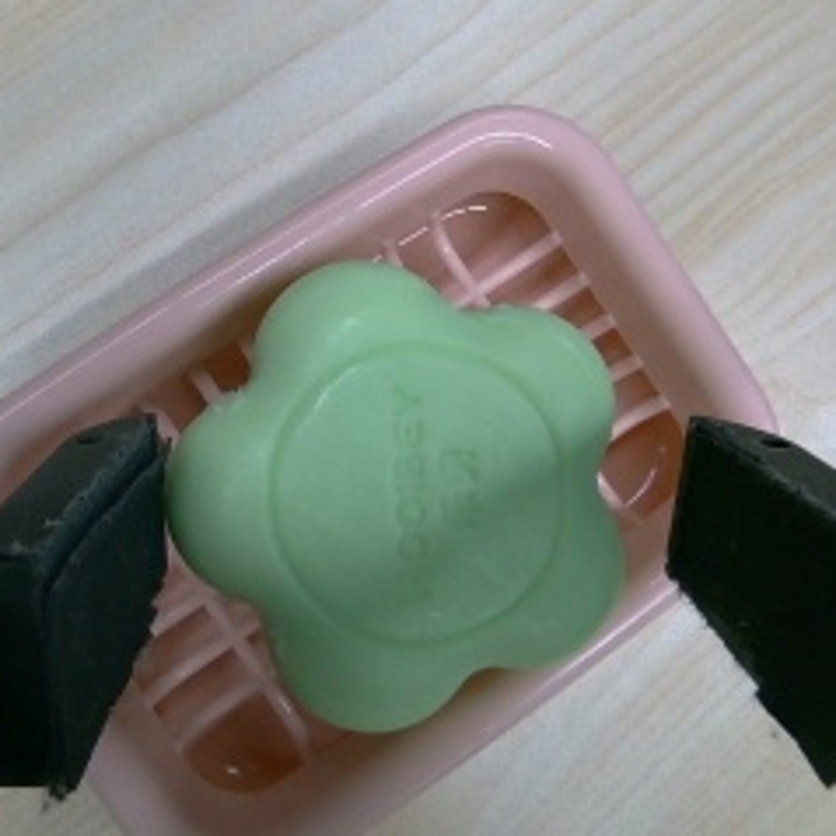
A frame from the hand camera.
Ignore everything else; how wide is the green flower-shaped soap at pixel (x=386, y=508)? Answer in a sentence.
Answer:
The width of the green flower-shaped soap at pixel (x=386, y=508) is 58 mm.
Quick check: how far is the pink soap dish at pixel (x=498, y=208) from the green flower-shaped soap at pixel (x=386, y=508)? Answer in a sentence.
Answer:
Measured point to point, the pink soap dish at pixel (x=498, y=208) and the green flower-shaped soap at pixel (x=386, y=508) are 72 mm apart.
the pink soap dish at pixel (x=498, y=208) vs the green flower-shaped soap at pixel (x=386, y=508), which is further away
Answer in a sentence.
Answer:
Of the pink soap dish at pixel (x=498, y=208) and the green flower-shaped soap at pixel (x=386, y=508), the more remote from the camera is the pink soap dish.
